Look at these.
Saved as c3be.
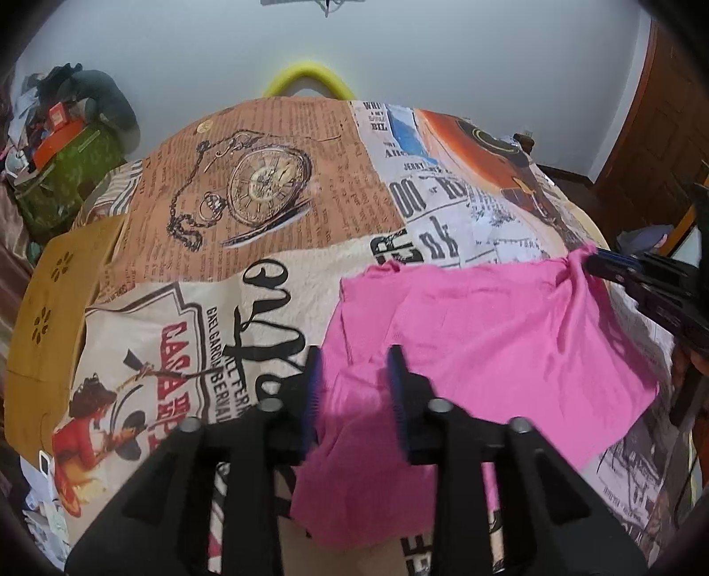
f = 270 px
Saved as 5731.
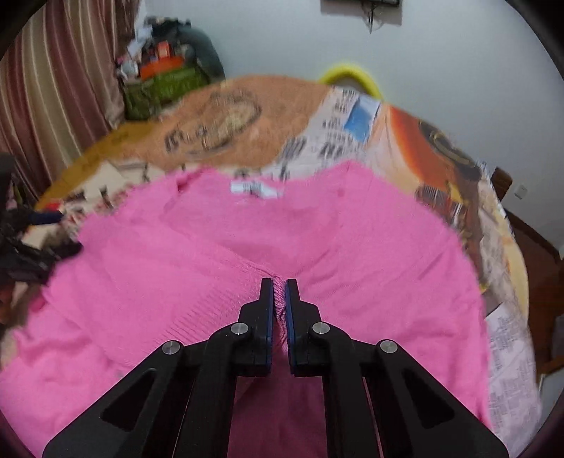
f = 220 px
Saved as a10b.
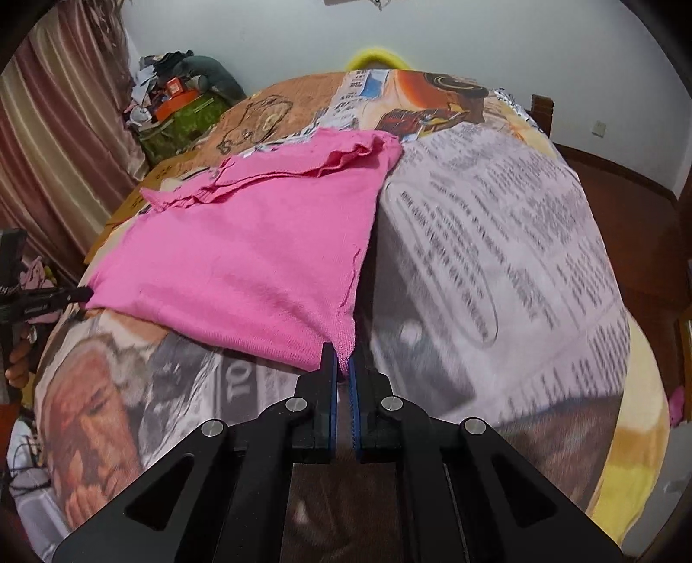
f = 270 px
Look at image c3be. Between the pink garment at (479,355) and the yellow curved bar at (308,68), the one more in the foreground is the pink garment.
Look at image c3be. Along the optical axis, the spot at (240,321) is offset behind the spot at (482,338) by 75 millimetres.
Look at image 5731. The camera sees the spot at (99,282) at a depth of 120 millimetres.
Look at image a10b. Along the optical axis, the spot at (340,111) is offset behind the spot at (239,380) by 194 millimetres.
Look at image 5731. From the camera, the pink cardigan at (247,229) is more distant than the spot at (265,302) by 58 millimetres.
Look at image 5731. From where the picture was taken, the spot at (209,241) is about 144 millimetres away.
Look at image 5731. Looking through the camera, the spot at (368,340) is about 95 millimetres away.
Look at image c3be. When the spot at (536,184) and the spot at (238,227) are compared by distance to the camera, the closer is the spot at (238,227).
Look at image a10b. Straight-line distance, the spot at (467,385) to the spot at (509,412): 28 millimetres.
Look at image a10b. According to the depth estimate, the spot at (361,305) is 162 millimetres from the camera.
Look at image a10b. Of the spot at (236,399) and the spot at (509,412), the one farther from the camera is the spot at (236,399).
